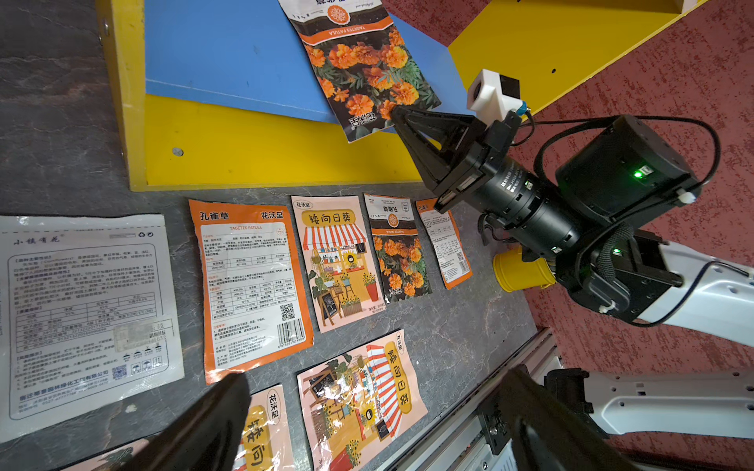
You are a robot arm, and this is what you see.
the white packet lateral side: left
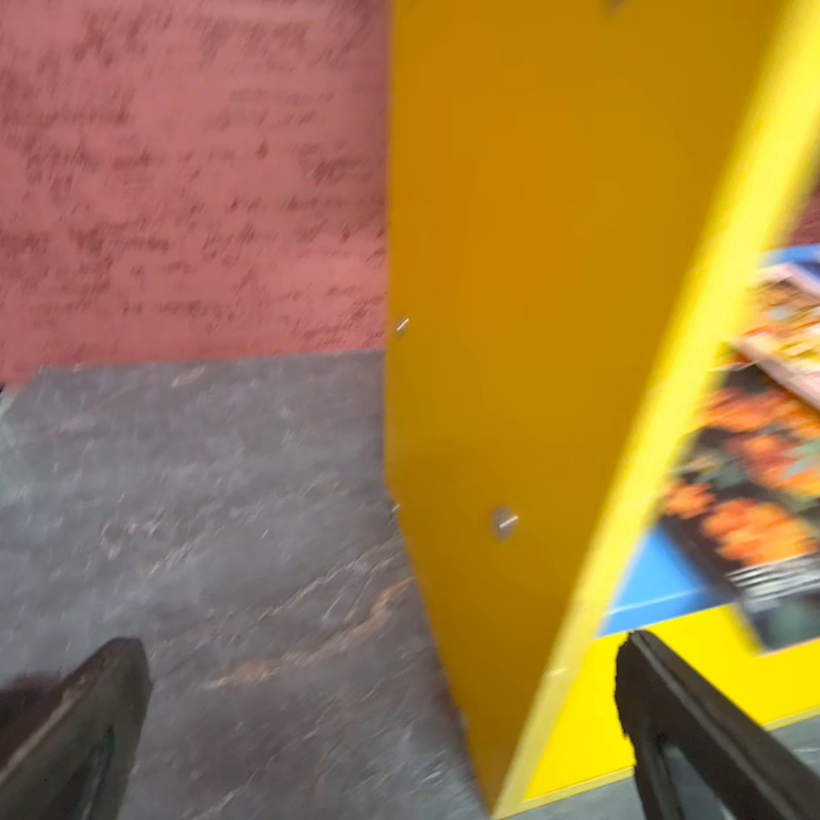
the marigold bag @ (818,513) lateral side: right
